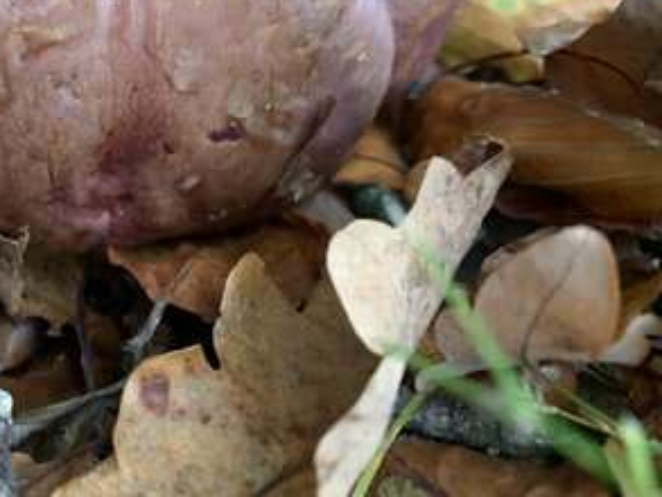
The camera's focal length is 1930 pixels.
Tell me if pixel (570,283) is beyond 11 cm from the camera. Yes
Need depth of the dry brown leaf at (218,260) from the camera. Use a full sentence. The range from the camera to the dry brown leaf at (218,260) is 28.9 cm.
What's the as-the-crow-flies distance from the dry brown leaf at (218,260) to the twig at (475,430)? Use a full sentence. Measured point to point, the dry brown leaf at (218,260) and the twig at (475,430) are 4.9 cm apart.
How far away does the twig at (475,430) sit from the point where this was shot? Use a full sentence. From where the picture was taken, the twig at (475,430) is about 25.7 cm away.
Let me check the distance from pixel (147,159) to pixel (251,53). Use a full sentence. Measured in 3D, the distance from pixel (147,159) to pixel (251,53) is 2.3 cm.
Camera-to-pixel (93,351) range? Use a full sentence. In this image, the depth of pixel (93,351) is roughly 28.8 cm.
